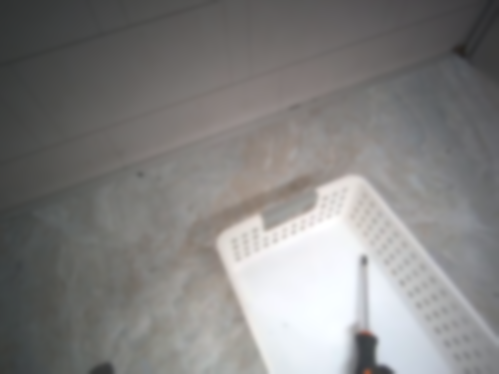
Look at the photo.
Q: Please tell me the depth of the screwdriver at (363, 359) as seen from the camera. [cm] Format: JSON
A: {"value_cm": 31.0}
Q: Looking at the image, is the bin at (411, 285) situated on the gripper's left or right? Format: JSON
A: {"value": "right"}
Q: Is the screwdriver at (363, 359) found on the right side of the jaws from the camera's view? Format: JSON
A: {"value": true}
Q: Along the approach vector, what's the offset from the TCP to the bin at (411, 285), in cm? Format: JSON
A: {"value_cm": 19.5}
